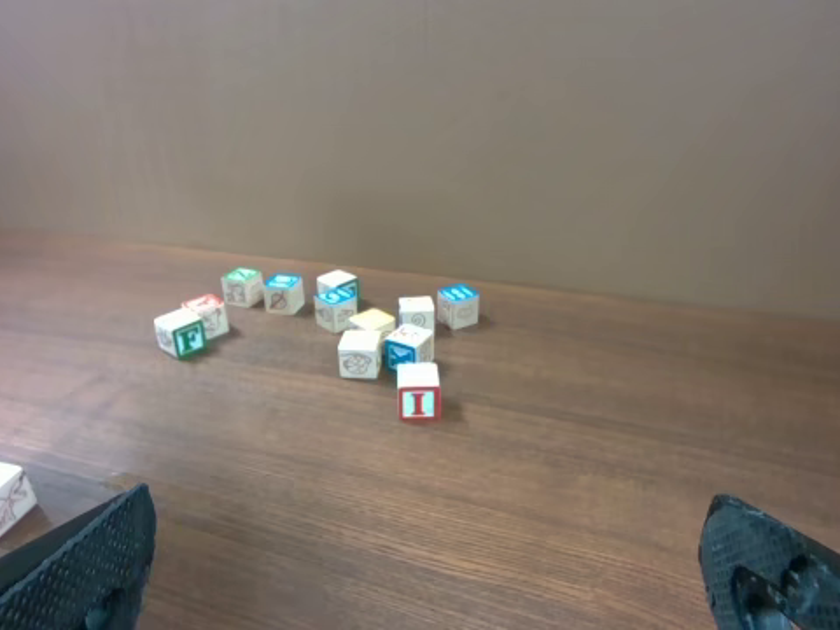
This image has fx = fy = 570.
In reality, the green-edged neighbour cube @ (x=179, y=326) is 1.5 in wide.
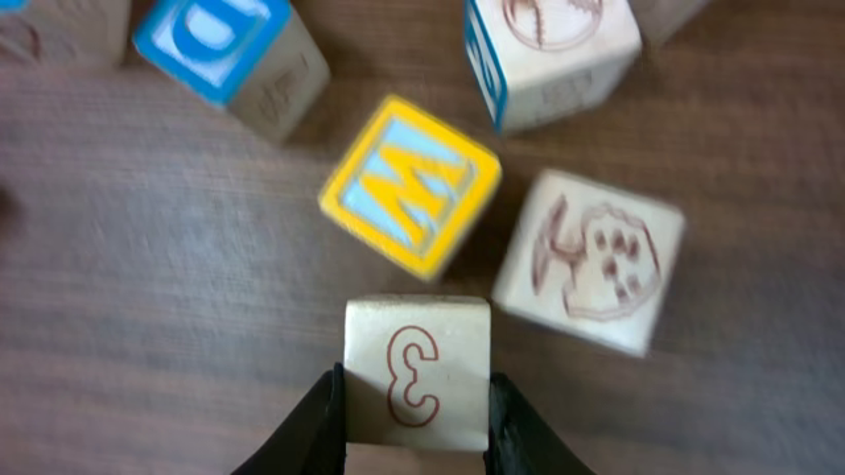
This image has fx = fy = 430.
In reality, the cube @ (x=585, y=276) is 1.2 in wide.
